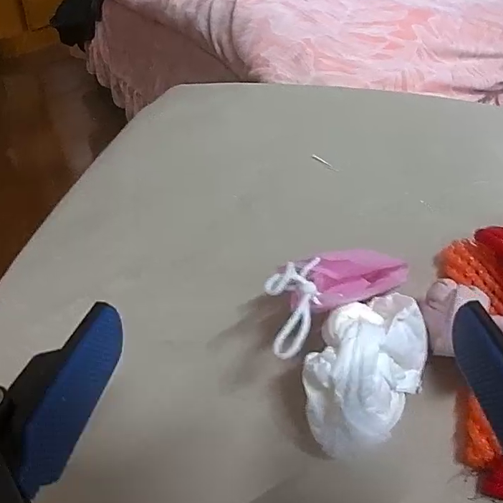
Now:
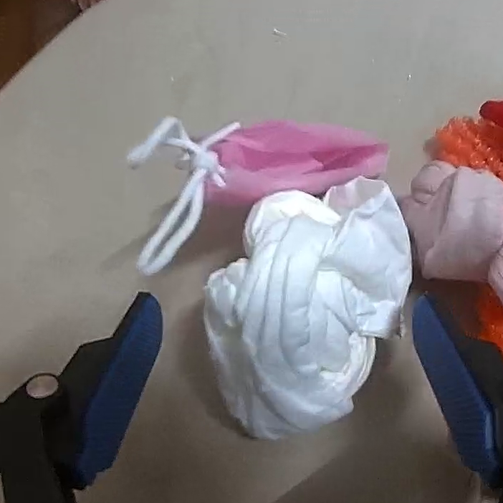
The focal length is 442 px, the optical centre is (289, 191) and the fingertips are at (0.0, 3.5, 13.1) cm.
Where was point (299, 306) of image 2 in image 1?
[369, 374]
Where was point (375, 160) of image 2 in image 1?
[399, 272]
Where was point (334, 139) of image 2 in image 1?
[376, 265]
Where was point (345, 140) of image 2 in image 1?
[382, 264]
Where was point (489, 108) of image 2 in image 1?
[481, 233]
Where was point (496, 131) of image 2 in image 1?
[485, 250]
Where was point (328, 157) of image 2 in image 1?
[372, 278]
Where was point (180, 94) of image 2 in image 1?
[241, 213]
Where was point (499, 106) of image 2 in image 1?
[489, 232]
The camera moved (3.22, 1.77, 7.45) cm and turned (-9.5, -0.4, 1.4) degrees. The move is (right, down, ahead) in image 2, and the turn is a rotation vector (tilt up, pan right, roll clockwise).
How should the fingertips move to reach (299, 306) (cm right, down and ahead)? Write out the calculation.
Same point in image 1: (369, 374)
Lens distortion: too large to triangulate
Estimated depth ~ 9.7 cm
Right of the camera = (x - centre x) * depth / focal length = (299 - 289) * 9.7 / 442 = 0.2 cm
Down from the camera = (y - centre y) * depth / focal length = (306 - 191) * 9.7 / 442 = 2.5 cm
Offset = (right, down, depth) - fingertips = (0.2, 2.5, 9.7) - (0.0, 3.5, 13.1) = (0.2, -1.0, -3.4) cm
Between the fingers? maybe
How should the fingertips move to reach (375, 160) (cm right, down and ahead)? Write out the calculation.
Same point in image 1: (399, 272)
Lens distortion: too large to triangulate
Estimated depth ~ 16.4 cm
Right of the camera = (x - centre x) * depth / focal length = (375 - 289) * 16.4 / 442 = 3.2 cm
Down from the camera = (y - centre y) * depth / focal length = (160 - 191) * 16.4 / 442 = -1.2 cm
Offset = (right, down, depth) - fingertips = (3.2, -1.2, 16.4) - (0.0, 3.5, 13.1) = (3.2, -4.7, 3.3) cm
Between the fingers? no
